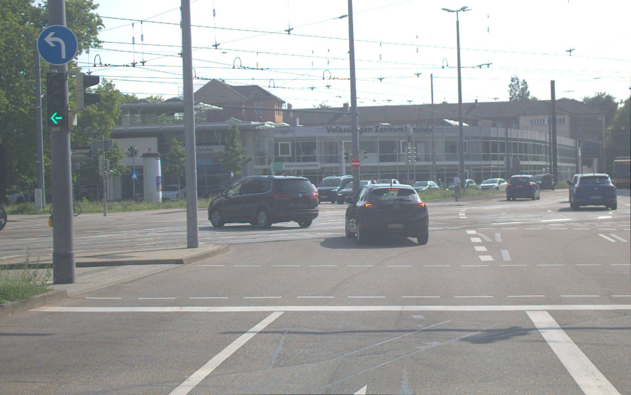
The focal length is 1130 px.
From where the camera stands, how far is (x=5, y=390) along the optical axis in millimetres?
8105

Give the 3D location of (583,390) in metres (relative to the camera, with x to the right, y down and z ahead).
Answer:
(1.98, 1.44, 8.28)

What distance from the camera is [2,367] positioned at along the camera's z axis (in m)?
9.26

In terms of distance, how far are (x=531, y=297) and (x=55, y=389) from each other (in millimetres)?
8164

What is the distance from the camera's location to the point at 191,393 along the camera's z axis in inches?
319

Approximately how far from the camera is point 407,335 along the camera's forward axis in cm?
1113

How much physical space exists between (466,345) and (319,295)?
4.76 meters

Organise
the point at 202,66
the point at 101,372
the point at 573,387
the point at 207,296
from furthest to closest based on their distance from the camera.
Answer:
the point at 202,66 → the point at 207,296 → the point at 101,372 → the point at 573,387

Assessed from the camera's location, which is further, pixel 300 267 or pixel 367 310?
pixel 300 267

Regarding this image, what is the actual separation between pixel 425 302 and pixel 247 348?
4552mm

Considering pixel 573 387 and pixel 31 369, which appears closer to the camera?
pixel 573 387

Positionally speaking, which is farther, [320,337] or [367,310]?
[367,310]

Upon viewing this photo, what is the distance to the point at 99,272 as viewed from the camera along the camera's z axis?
19242 mm

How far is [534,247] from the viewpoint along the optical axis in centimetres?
2596

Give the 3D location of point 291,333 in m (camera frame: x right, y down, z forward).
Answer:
(-0.22, 1.39, 11.23)

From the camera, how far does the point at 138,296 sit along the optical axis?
15185 mm

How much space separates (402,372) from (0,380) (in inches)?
123

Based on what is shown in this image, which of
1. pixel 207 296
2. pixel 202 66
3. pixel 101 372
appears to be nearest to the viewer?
pixel 101 372

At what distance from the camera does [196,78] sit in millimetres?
24138

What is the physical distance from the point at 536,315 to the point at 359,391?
5242 millimetres

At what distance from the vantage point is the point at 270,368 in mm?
9241

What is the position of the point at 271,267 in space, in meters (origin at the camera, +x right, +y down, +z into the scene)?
(-0.76, 1.33, 20.50)

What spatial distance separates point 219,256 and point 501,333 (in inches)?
460
